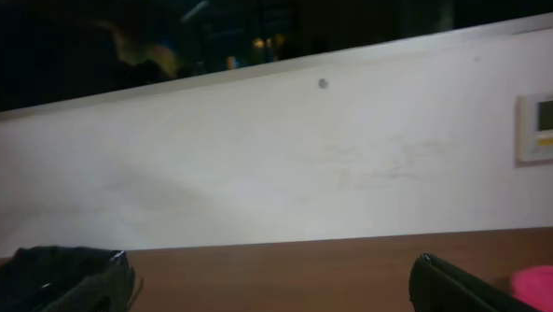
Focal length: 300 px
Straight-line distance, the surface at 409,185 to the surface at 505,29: 312 mm.
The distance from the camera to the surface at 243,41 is 631 mm.
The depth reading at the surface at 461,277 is 75 mm.
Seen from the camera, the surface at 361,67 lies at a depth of 564 mm.
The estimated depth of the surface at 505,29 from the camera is 514 mm.
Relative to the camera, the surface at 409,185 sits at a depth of 604 mm.
